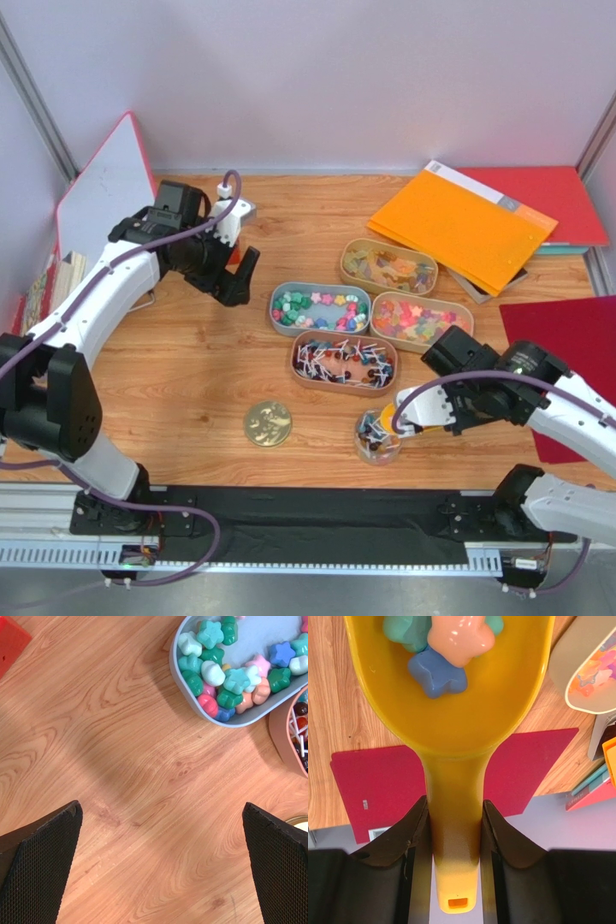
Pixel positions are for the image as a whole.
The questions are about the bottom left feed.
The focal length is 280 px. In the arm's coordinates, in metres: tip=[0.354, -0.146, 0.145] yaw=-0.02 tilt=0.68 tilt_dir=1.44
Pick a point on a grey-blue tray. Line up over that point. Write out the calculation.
Grey-blue tray: pixel (258, 717)
Going straight down, the gripper lands at: (150, 764)
Offset right in the image ≈ 0.090 m
Offset up in the image ≈ 0.048 m
Image right, in the arm's axes = (cos(yaw), sin(yaw)) = (cos(-0.02), sin(-0.02)) = (1.000, -0.020)
Image up, in the arm's axes = (-sin(yaw), cos(yaw)) = (0.020, 1.000)
Move = offset right · image right + offset up · image up = 0.090 · (1.000, -0.020) + 0.048 · (0.020, 1.000) = (0.091, 0.046) m
Target = tip + move = (0.354, -0.146) + (0.091, 0.046) = (0.445, -0.100) m
Distance to move = √(0.091² + 0.046²) = 0.102 m
Already lined up (within 0.02 m)? 0.102 ≥ 0.02, so no
